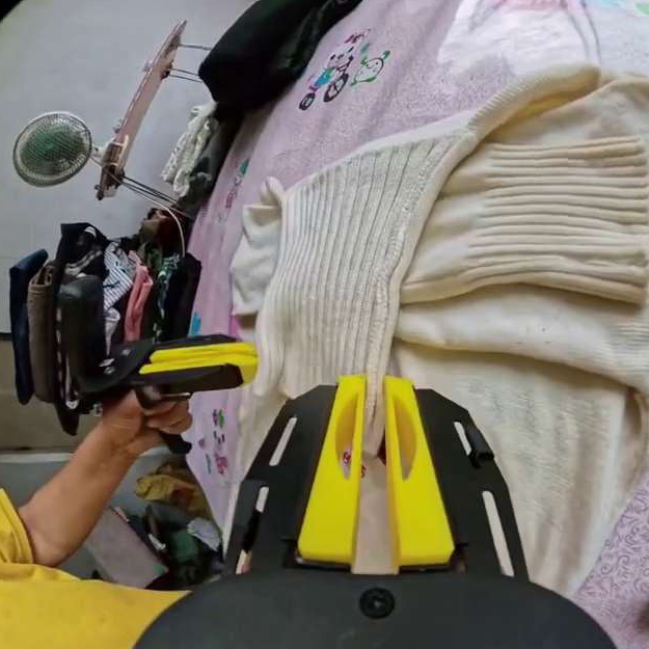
Pixel x=254, y=198 is farther from the camera than pixel x=331, y=190 by 25.4 cm.
Along the camera's viewing axis, pixel x=430, y=218 is 17.4 cm out.
From the lens, pixel x=194, y=378 is about 19.4 cm away.
